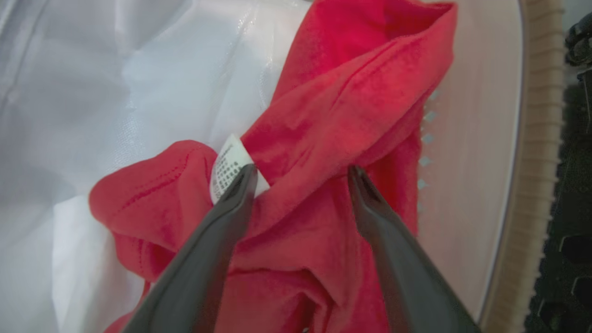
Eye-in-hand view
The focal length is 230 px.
Could you estimate how far the point at x=74, y=105 is from the camera? A rough figure will do.
=> Roughly 14 cm from the viewpoint.
Let me check the distance from the point at x=74, y=105 to the point at x=197, y=275. A rough figure will do.
=> Roughly 16 cm.
Depth of the point at x=415, y=304 from the viewer? A rough figure will do.
=> Somewhere near 6 cm.
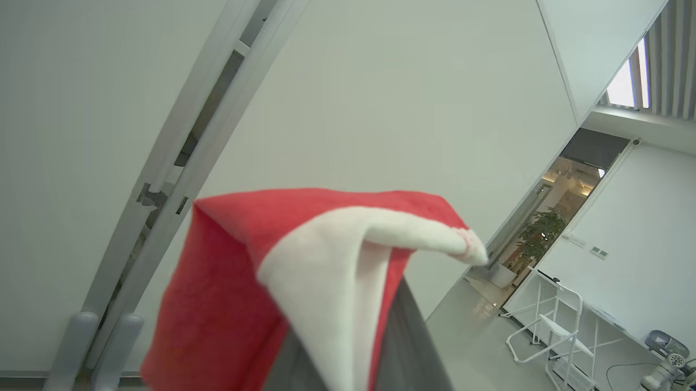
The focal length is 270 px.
Could you estimate how far the point at x=133, y=100 is from the camera? A rough figure will do.
=> Roughly 36 cm from the viewpoint.
Let me check the distance from the point at x=606, y=310 to the point at x=347, y=55. A rough figure will do.
=> Roughly 335 cm.
Depth of the point at x=625, y=50 from the viewer? A rough figure will do.
=> Somewhere near 83 cm.
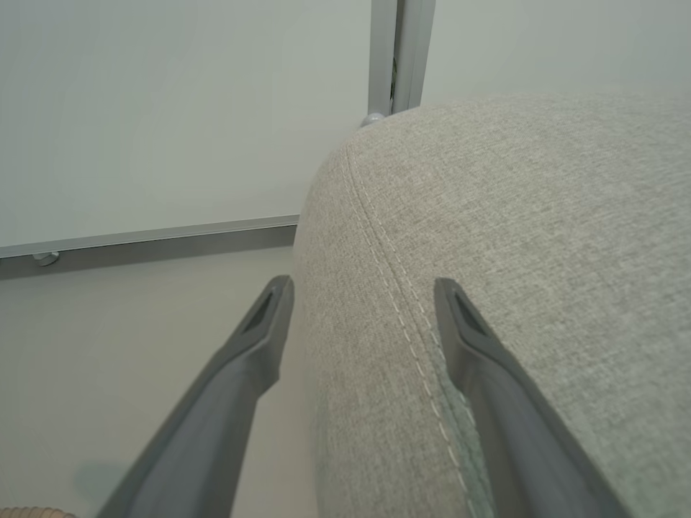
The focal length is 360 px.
Could you estimate how far the point at x=520, y=385 is from the camera? A rough figure will do.
=> Roughly 7 cm from the viewpoint.
Let me check the distance from the point at x=502, y=375 to the grey seat located at x=609, y=251. A rough figure will do.
=> Roughly 7 cm.
Depth of the grey seat located at x=609, y=251 from the viewer? A rough figure will do.
=> Somewhere near 11 cm.
